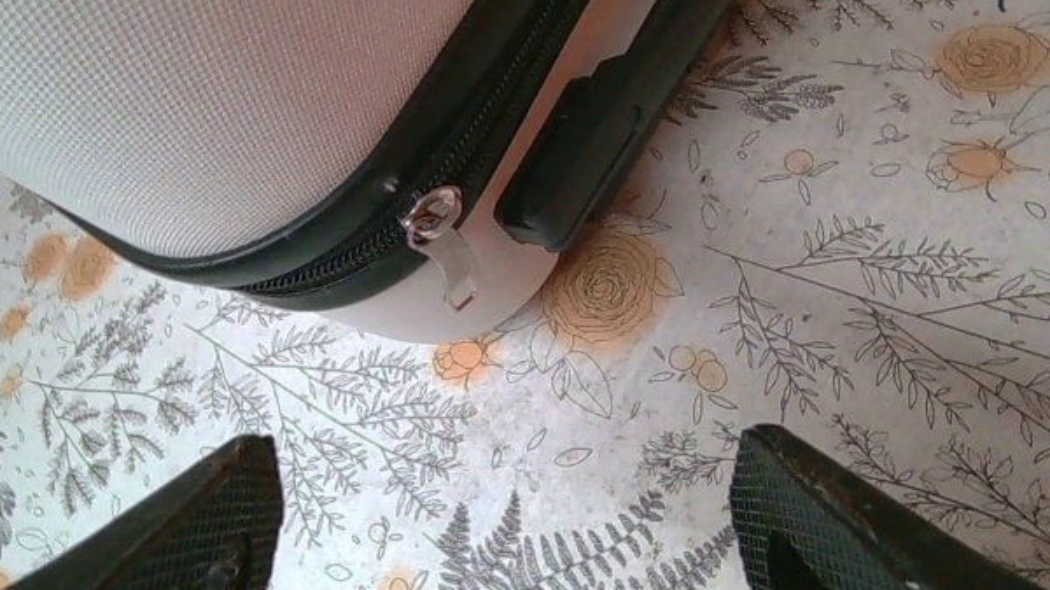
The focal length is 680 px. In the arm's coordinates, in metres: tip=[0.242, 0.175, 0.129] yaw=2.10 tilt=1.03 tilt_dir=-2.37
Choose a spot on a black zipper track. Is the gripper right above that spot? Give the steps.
Black zipper track: at (468, 165)
Going straight down, the gripper lands at: (666, 539)
Error right in the image: about -0.014 m
Error up in the image: about 0.066 m
Image right, in the arm's axes = (cos(yaw), sin(yaw)) = (cos(2.10), sin(2.10)) = (-0.505, 0.863)
Image up, in the arm's axes = (-sin(yaw), cos(yaw)) = (-0.863, -0.505)
Move = error right * image right + error up * image up = -0.014 * (-0.505, 0.863) + 0.066 * (-0.863, -0.505) = (-0.050, -0.045) m
New position = tip + move = (0.242, 0.175) + (-0.050, -0.045) = (0.192, 0.130) m
Distance to move = sqrt((-0.050)^2 + (-0.045)^2) = 0.067 m
Lined up (within 0.02 m)? 0.067 >= 0.02, so no
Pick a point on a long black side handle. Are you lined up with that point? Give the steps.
Long black side handle: at (592, 139)
Going straight down, the gripper lands at: (666, 539)
Error right in the image: about 0.008 m (measured parallel to the ground, though from here the point appears left of the landing spot)
Error up in the image: about 0.085 m
Image right, in the arm's axes = (cos(yaw), sin(yaw)) = (cos(2.10), sin(2.10)) = (-0.505, 0.863)
Image up, in the arm's axes = (-sin(yaw), cos(yaw)) = (-0.863, -0.505)
Move = error right * image right + error up * image up = 0.008 * (-0.505, 0.863) + 0.085 * (-0.863, -0.505) = (-0.077, -0.036) m
New position = tip + move = (0.242, 0.175) + (-0.077, -0.036) = (0.165, 0.139) m
Distance to move = sqrt((-0.077)^2 + (-0.036)^2) = 0.085 m
Lined up (within 0.02 m)? 0.085 >= 0.02, so no
